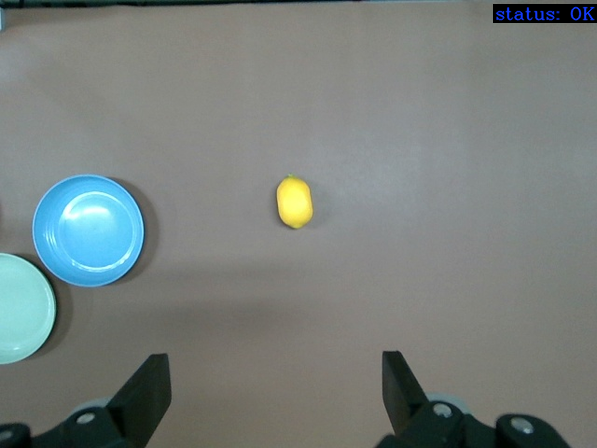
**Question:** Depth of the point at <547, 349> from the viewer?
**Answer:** roughly 0.648 meters

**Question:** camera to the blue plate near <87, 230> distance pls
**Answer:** roughly 0.652 meters

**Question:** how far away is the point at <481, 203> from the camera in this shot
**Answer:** roughly 0.642 meters

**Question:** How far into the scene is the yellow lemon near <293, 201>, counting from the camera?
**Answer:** roughly 0.585 meters

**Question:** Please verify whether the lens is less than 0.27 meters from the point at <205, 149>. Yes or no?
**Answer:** no

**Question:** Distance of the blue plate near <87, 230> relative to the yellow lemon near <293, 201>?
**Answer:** roughly 0.385 meters

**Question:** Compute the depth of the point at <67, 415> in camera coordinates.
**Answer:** roughly 0.673 meters

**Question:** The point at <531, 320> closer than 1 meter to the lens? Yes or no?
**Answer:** yes

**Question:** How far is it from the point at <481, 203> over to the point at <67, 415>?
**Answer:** roughly 0.860 meters

